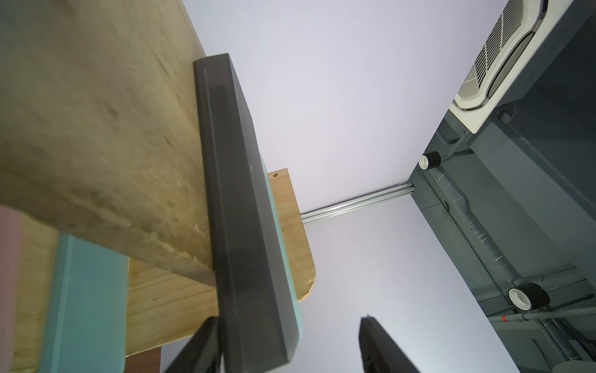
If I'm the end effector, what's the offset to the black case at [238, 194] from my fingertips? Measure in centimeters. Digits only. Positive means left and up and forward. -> 3.3, 4.0, 4.2
